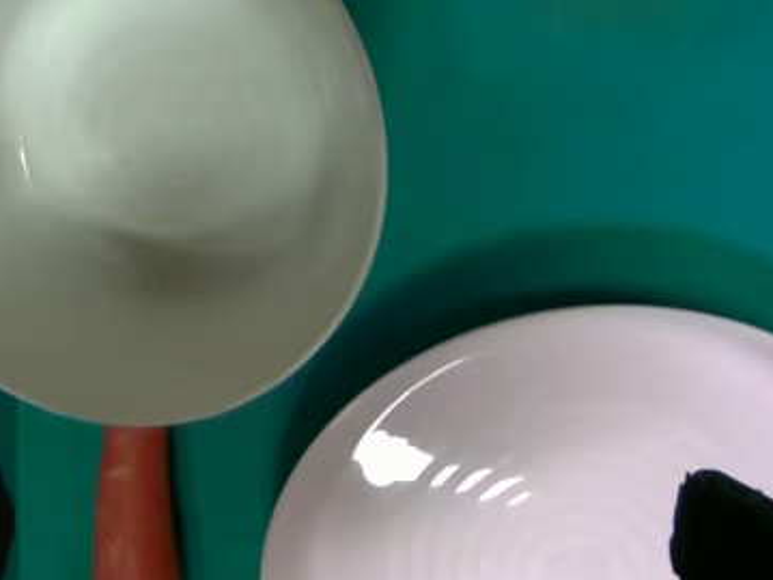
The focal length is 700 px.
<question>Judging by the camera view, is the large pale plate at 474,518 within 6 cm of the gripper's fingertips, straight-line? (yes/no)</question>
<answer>no</answer>
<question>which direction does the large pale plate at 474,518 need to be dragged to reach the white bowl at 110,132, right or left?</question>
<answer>left</answer>
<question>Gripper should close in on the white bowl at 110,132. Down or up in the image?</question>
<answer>up</answer>
